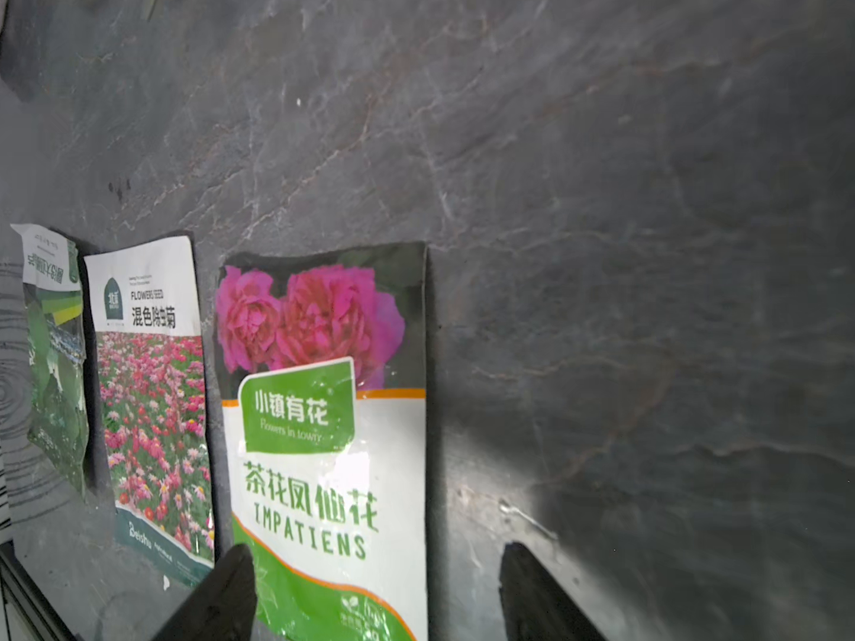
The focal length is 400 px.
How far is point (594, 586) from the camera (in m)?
0.098
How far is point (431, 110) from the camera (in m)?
0.110
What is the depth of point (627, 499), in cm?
9.2
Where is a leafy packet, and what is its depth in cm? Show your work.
Position in the image: (54, 290)
Endpoints: (43, 227), (64, 478)
Apparent size = sqrt((64 - 43)^2 + (478 - 227)^2) = 252 px
True size ≈ 17.8 cm
Distance = focal length * true size / apparent size = 400 * 17.8 / 252 = 28.3 cm
